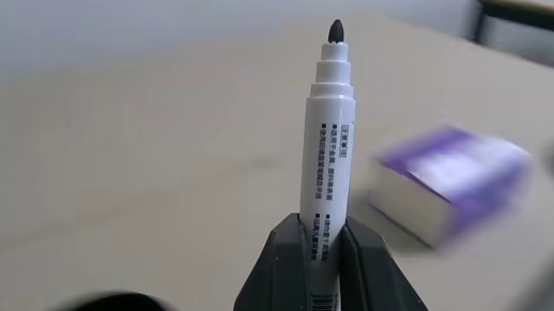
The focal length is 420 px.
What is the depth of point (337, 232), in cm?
12.4
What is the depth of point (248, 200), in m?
0.480
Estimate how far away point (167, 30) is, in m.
0.919
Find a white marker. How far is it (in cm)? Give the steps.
Pixel: (331, 105)
Opposite edges: (299, 211), (346, 214)
Span in pixels = sqrt((346 - 299)**2 + (214 - 211)**2) = 47 px
Real span ~ 1.4 cm
Depth = focal length * real span / span in pixels = 420 * 1.4 / 47 = 12.5 cm
